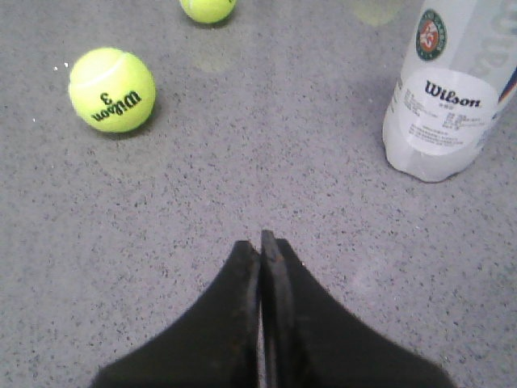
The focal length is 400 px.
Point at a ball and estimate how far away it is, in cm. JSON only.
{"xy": [111, 89], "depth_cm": 30.9}
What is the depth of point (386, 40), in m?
0.443
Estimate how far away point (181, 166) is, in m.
0.329
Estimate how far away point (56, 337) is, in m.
0.243
